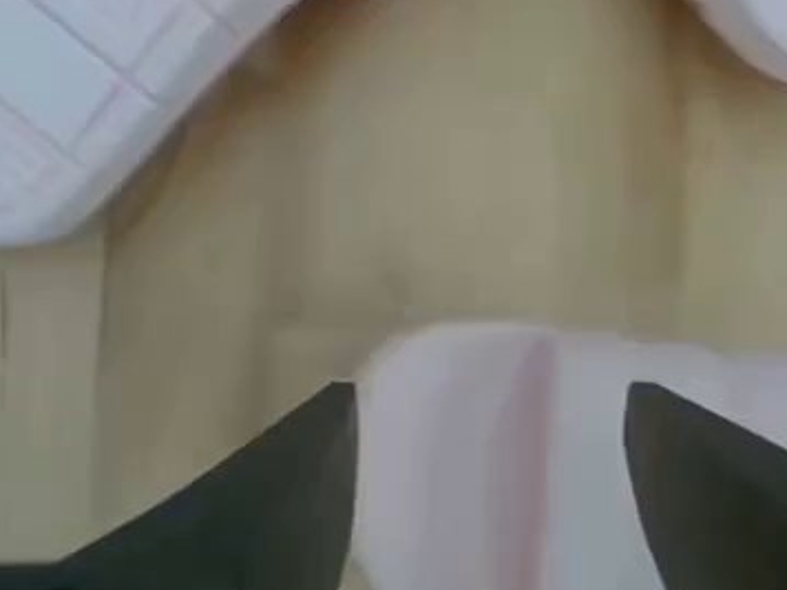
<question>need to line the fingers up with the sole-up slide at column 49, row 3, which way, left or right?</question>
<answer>left</answer>
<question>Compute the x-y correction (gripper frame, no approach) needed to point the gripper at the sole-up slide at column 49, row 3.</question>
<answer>Left 102 mm, up 59 mm.</answer>
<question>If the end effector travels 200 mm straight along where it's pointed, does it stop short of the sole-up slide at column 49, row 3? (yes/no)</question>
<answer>No.</answer>
